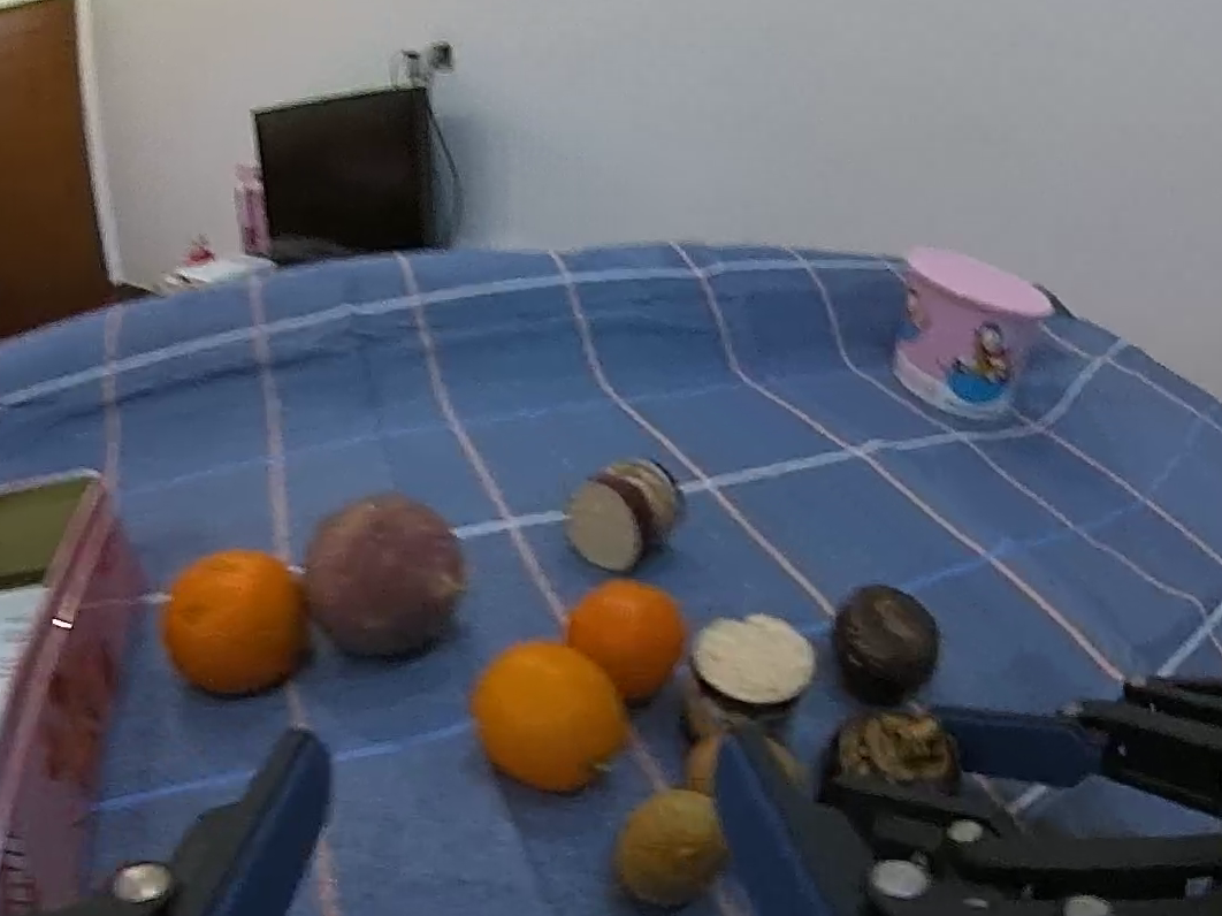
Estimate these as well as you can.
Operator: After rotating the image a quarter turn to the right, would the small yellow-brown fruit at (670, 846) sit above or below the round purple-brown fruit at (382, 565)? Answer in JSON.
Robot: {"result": "below"}
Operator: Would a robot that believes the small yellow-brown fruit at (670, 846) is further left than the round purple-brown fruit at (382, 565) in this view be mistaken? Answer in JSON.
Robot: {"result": "yes"}
